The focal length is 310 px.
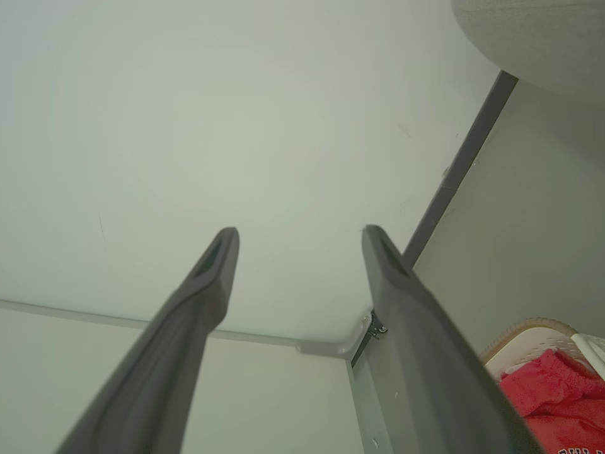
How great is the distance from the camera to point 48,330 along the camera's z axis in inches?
35.08

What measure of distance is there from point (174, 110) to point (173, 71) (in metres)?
0.073

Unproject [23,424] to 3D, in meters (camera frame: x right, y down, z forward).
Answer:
(-0.682, 0.480, 0.670)

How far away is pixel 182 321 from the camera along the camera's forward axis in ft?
0.247

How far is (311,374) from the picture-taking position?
99.9 cm

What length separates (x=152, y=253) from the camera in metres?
0.859

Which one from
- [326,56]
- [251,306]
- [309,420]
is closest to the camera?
[326,56]

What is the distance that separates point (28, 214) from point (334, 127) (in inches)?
31.48

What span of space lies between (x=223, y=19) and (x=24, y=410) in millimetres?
1009

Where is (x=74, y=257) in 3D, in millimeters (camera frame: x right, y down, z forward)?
(-647, 85, 845)

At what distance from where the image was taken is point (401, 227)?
2.845ft

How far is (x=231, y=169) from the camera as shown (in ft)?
2.444

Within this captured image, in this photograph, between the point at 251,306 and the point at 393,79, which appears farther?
the point at 251,306

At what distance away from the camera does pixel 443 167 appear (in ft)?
2.577

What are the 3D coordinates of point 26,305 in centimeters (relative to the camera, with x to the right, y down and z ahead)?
(-88.8, 25.0, 92.8)

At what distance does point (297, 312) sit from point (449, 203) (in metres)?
0.554

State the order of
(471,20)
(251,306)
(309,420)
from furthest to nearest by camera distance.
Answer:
(251,306) > (309,420) > (471,20)

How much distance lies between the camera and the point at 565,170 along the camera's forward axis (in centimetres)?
56.0

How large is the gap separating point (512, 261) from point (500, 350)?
25.1 cm

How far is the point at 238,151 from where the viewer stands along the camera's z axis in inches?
28.52

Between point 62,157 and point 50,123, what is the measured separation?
78 millimetres

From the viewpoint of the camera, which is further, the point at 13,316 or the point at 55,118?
the point at 13,316
